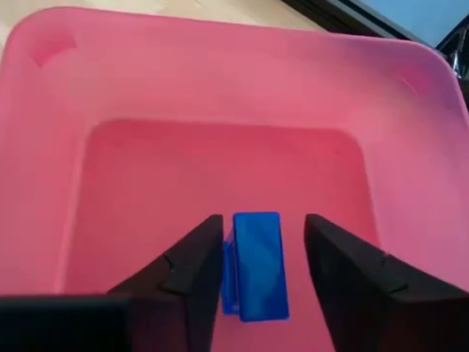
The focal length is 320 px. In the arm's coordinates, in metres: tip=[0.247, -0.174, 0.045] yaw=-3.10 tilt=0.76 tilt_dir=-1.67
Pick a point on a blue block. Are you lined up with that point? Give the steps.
Blue block: pixel (259, 264)
Spot straight below the gripper: (268, 228)
Gap right in the picture ≈ -0.005 m
Gap up in the picture ≈ -0.013 m
Picture right, in the arm's axes = (cos(yaw), sin(yaw)) = (cos(-3.10), sin(-3.10)) = (-0.999, -0.042)
Picture up, in the arm's axes = (-sin(yaw), cos(yaw)) = (0.042, -0.999)
Move = gap right × picture right + gap up × picture up = -0.005 × (-0.999, -0.042) + (-0.013) × (0.042, -0.999) = (0.004, 0.013) m
Goal = tip + move = (0.247, -0.174) + (0.004, 0.013) = (0.251, -0.161) m
Length of the move = √(0.004² + 0.013²) = 0.014 m
Lined up (within 0.02 m)? 0.014 < 0.02, so yes
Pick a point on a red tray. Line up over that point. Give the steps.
Red tray: pixel (34, 155)
Spot straight below the gripper: (268, 228)
Gap right in the picture ≈ -0.092 m
Gap up in the picture ≈ 0.031 m
Picture right, in the arm's axes = (cos(yaw), sin(yaw)) = (cos(-3.10), sin(-3.10)) = (-0.999, -0.042)
Picture up, in the arm's axes = (-sin(yaw), cos(yaw)) = (0.042, -0.999)
Move = gap right × picture right + gap up × picture up = -0.092 × (-0.999, -0.042) + 0.031 × (0.042, -0.999) = (0.093, -0.027) m
Goal = tip + move = (0.247, -0.174) + (0.093, -0.027) = (0.340, -0.201) m
Length of the move = √(0.093² + (-0.027)²) = 0.097 m
Lined up before the move (within 0.02 m)? 0.097 ≥ 0.02, so no
